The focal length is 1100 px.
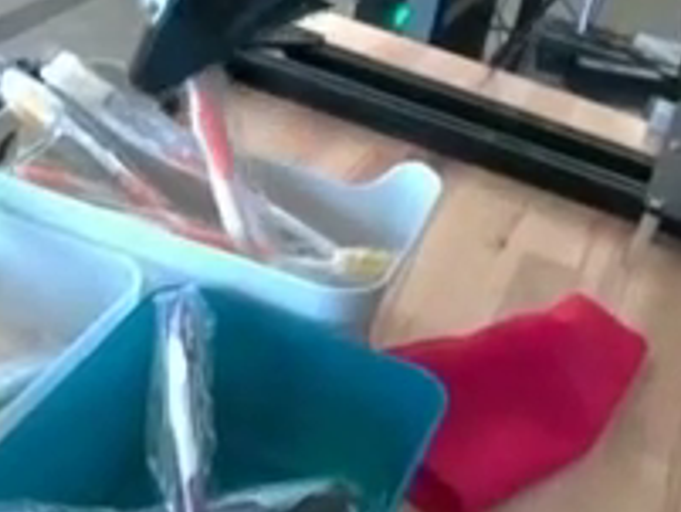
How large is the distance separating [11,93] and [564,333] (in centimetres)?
27.7

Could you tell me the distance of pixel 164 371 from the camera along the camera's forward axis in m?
0.409

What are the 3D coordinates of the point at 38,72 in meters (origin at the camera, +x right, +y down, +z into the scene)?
(-0.140, -0.084, 0.541)

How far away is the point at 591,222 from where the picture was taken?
2.346ft

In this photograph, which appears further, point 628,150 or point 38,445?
point 628,150

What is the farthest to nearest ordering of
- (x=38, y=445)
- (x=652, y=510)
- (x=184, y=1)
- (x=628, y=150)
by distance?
1. (x=628, y=150)
2. (x=652, y=510)
3. (x=184, y=1)
4. (x=38, y=445)

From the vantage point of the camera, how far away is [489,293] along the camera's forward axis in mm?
617

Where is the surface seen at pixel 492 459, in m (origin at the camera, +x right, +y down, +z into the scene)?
(0.068, 0.090, 0.475)

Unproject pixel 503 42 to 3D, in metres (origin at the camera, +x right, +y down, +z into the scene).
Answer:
(0.396, -0.505, 2.677)

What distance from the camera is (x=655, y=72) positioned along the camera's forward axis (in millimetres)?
2724

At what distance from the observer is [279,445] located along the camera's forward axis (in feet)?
1.524

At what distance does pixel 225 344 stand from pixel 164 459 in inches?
3.19

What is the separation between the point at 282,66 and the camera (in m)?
0.786

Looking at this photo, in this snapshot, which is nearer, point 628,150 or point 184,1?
point 184,1

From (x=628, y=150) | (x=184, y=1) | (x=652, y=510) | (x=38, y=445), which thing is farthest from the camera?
(x=628, y=150)

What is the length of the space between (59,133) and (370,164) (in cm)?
25.3

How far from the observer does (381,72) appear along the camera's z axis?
0.815 meters

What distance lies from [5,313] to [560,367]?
0.826ft

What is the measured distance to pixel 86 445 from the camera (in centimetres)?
39.7

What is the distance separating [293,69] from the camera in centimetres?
78.5

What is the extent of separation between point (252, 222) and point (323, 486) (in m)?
0.143

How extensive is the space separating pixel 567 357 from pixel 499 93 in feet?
1.255
